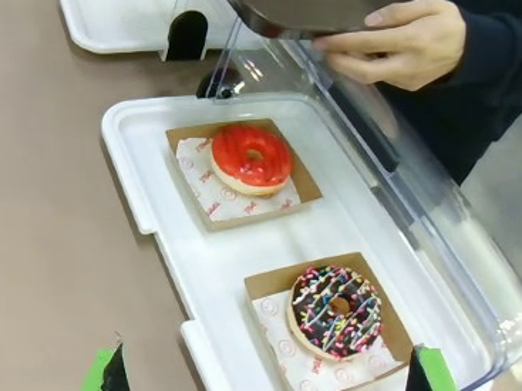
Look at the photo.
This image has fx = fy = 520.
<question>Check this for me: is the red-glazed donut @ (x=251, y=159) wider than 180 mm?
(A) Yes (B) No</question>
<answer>B</answer>
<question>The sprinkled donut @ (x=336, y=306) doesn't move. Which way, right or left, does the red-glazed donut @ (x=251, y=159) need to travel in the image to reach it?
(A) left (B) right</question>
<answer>B</answer>
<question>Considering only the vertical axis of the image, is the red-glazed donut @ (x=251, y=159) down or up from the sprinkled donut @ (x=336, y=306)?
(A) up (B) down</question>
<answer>A</answer>
